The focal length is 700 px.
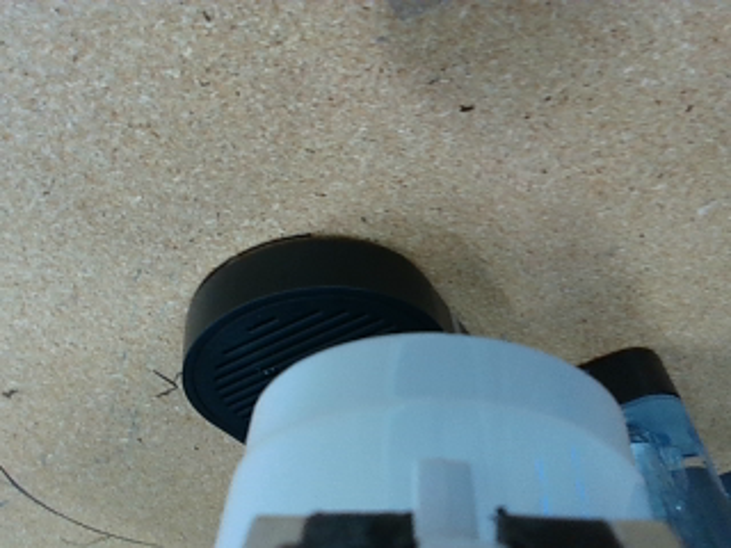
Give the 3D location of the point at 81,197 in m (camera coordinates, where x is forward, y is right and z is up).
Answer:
(0.262, -0.110, 0.028)

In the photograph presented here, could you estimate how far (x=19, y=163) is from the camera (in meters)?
0.248

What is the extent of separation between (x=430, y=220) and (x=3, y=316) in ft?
0.616

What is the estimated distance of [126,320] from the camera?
0.314m

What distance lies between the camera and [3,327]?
1.008 ft

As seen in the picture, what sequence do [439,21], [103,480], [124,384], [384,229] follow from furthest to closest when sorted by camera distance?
1. [103,480]
2. [124,384]
3. [384,229]
4. [439,21]

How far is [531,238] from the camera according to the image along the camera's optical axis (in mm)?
308

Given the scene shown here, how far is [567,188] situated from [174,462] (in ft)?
0.886

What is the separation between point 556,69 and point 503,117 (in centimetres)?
2.5

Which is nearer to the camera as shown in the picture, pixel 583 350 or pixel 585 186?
pixel 585 186

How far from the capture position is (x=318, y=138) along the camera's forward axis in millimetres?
256

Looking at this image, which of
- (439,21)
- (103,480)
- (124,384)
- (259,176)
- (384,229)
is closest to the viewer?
(439,21)

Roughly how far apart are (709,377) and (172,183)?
32.3cm

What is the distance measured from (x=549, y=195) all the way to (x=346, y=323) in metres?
0.100

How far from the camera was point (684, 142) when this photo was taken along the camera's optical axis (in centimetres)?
27.9

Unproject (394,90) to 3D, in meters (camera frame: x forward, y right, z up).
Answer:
(0.245, 0.006, 0.064)

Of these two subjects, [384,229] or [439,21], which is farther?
[384,229]

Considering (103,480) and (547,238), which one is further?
(103,480)

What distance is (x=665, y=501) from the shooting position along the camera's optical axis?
346mm

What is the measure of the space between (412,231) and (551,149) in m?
0.065

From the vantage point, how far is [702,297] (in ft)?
1.162

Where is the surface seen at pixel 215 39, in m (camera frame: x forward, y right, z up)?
(0.224, -0.052, 0.074)

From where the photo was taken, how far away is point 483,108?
0.837ft
